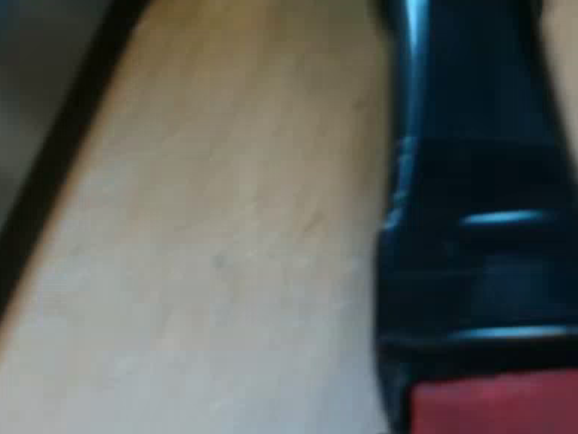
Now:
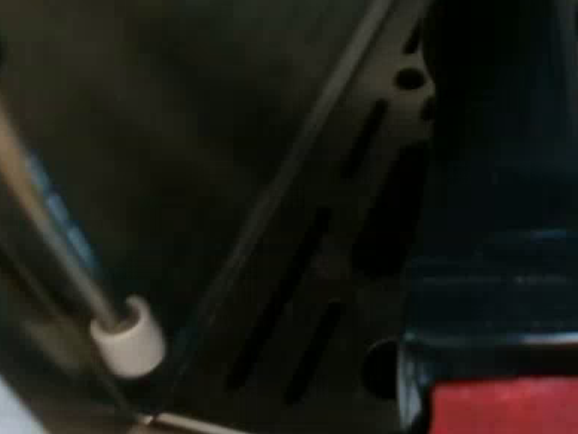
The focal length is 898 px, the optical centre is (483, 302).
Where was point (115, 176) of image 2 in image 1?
out of view
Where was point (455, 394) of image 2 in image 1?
moved
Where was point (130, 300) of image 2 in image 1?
out of view
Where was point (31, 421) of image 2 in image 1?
out of view
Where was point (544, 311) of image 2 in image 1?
moved
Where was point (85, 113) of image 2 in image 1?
out of view
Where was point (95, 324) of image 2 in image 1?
out of view
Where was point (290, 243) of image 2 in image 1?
out of view
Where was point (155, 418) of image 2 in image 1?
out of view
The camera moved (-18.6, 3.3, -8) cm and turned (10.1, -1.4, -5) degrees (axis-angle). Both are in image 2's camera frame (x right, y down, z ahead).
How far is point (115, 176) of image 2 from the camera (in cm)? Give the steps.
Same point in image 1: out of view, so can't triangulate
Depth by eye ≈ 19.6 cm
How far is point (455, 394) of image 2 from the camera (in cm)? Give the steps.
Same point in image 1: it moved, so can't triangulate
Depth by eye ≈ 9.4 cm
